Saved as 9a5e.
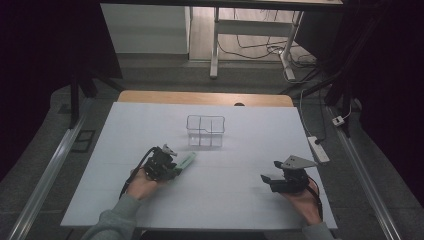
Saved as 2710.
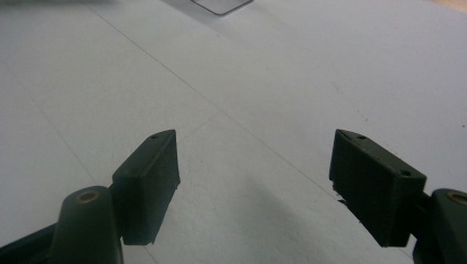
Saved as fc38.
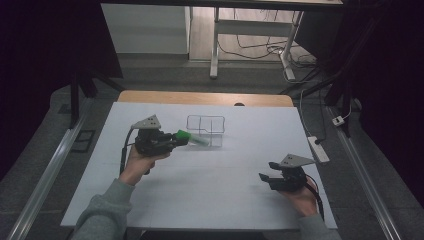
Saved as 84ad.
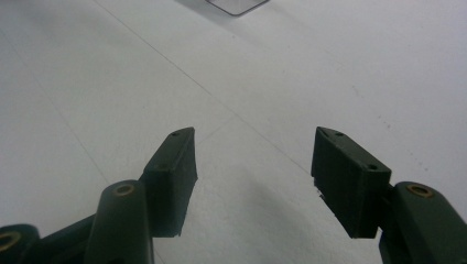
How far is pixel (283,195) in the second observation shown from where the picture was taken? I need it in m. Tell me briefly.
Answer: 0.144 metres, roughly.
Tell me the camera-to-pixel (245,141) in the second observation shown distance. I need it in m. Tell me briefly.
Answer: It's roughly 0.165 metres from the lens.
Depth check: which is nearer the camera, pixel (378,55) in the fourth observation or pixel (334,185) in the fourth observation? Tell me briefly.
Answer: Pixel (334,185) in the fourth observation is closer to the camera.
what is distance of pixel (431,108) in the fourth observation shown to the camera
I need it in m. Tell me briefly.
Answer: 0.181 metres or so.
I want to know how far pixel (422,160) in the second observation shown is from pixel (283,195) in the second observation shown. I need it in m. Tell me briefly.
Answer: I get 0.102 metres.
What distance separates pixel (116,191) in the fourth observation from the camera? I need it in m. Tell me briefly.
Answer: Around 0.066 metres.
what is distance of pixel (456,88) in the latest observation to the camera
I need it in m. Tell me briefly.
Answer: It's 0.192 metres away.
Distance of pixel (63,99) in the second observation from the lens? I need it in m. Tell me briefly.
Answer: Around 0.178 metres.
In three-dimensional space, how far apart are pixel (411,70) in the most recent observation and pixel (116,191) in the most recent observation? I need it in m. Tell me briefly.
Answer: Just about 0.241 metres.
